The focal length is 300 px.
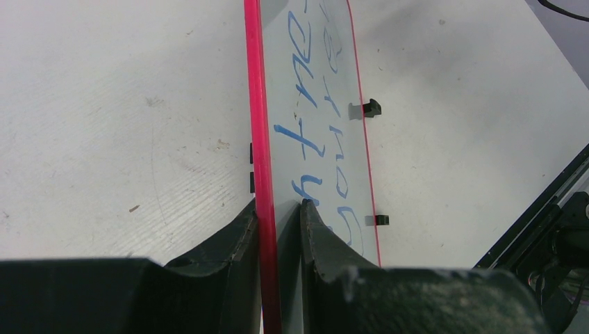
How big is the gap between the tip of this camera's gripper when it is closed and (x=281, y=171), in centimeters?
2.6

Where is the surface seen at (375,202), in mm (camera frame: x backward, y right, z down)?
(-413, 113, 43)

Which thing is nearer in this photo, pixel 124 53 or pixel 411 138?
pixel 124 53

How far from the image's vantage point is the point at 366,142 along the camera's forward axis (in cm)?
41.4

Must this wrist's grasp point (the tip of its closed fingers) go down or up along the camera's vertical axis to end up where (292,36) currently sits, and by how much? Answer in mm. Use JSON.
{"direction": "up", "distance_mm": 93}

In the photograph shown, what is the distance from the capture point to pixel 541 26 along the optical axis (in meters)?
0.530

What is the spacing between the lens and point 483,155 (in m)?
0.463

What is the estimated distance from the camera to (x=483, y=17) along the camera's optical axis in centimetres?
50.2

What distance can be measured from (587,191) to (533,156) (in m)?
0.122

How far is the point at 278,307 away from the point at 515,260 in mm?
490

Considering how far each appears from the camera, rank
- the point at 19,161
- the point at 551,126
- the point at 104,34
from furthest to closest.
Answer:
the point at 551,126
the point at 104,34
the point at 19,161

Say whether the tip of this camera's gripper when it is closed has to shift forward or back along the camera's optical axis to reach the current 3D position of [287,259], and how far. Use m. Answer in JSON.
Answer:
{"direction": "back", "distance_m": 0.031}

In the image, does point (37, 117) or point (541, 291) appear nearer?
point (37, 117)

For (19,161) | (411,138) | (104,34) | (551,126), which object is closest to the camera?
(19,161)

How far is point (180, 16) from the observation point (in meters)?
0.388

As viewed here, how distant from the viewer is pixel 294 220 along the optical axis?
134 mm

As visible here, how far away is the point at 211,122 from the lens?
379mm

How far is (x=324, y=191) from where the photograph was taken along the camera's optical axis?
0.185 m

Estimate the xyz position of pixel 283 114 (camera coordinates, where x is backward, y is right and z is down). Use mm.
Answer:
(-139, -5, -26)

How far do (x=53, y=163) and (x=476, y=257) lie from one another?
22.27 inches

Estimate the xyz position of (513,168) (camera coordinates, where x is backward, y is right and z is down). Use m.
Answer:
(-0.472, 0.351, -0.003)

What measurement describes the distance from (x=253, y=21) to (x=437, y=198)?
39.9 cm

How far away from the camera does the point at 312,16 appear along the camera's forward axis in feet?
0.721

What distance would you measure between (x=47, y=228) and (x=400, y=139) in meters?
0.452

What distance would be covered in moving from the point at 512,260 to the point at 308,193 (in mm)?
449

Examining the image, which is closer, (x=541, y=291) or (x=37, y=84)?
(x=37, y=84)

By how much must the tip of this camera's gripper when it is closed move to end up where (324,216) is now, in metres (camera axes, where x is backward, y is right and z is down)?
(-0.028, 0.023, 0.010)
